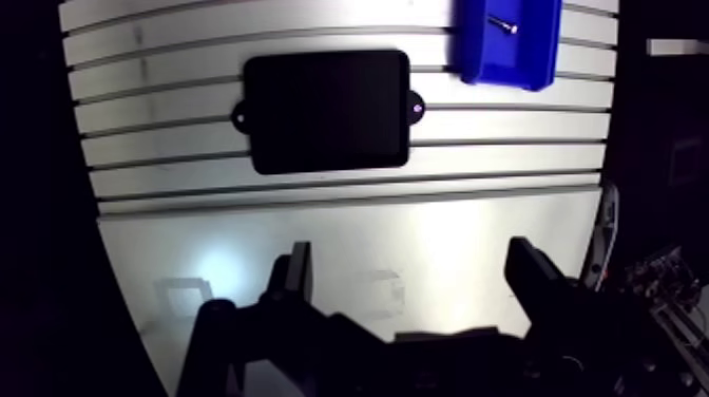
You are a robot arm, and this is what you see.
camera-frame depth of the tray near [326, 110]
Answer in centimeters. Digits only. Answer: 49.4
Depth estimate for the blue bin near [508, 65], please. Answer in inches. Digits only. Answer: 19.0
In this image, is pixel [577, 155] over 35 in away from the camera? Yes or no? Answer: no
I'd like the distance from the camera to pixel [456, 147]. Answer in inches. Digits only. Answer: 20.9
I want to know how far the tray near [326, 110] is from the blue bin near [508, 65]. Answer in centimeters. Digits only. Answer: 24.9
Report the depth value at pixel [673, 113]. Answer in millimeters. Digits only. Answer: 1452
